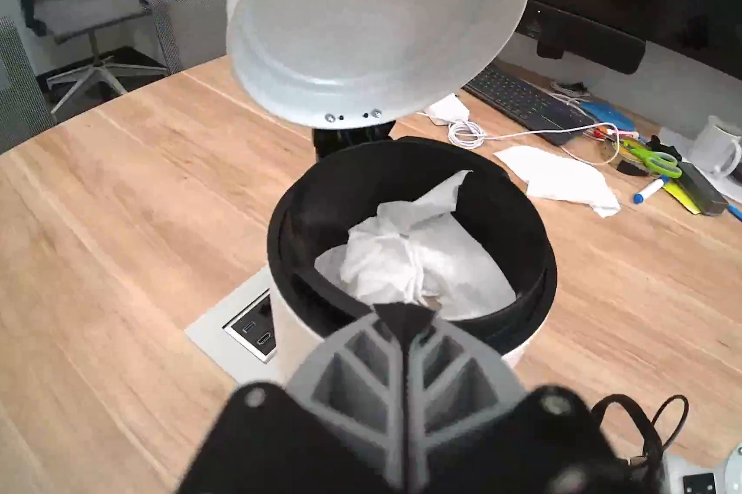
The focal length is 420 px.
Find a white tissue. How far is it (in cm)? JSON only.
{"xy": [553, 176], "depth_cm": 69.9}
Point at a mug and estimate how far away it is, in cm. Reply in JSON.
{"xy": [715, 152], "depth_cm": 80.6}
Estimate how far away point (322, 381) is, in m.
0.088
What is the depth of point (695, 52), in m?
0.744
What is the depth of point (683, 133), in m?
0.946
